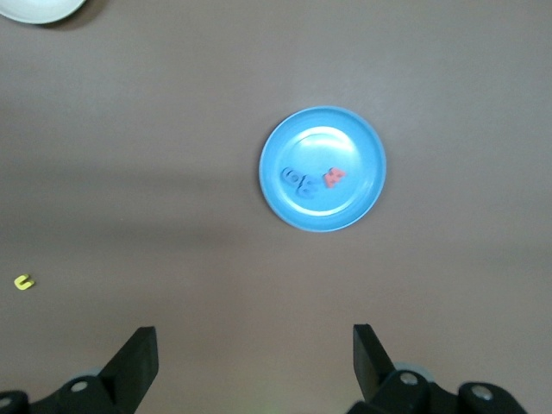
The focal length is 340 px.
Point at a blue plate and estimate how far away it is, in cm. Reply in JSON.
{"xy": [323, 159], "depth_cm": 53.6}
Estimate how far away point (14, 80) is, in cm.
51.6
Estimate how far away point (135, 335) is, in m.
0.139
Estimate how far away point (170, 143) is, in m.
0.537
